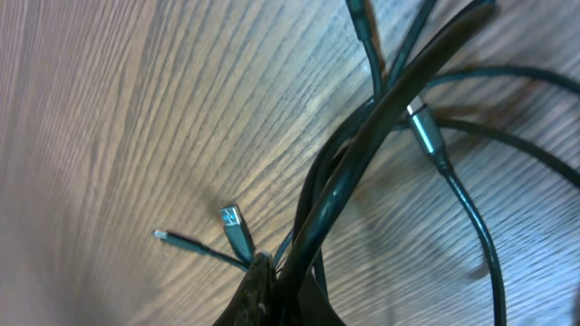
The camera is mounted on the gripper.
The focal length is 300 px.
**Estimate depth: pixel [412, 195].
A) 27.5 cm B) 9.2 cm C) 15.9 cm D) 5.3 cm**
C

**i need the depth for pixel [485, 67]
A) 2.8 cm B) 1.3 cm C) 6.0 cm D) 13.0 cm**
D

**Let me know the depth of pixel [463, 233].
A) 139.5 cm B) 15.5 cm C) 67.0 cm D) 32.2 cm**
B

**What's the distance to pixel [476, 86] from the camera position?
A) 6.3 cm B) 3.0 cm C) 13.3 cm**
C

**Between pixel [424, 33] and pixel [477, 52], what's the distance?
A) 2.4 cm B) 4.7 cm C) 9.2 cm D) 1.2 cm**
A

**What's farther from the viewpoint: pixel [477, 52] or pixel [368, 291]?
A) pixel [368, 291] B) pixel [477, 52]**
A

**Can you tell if pixel [424, 33] is more than 10 cm away from the camera?
A) Yes B) No**
A

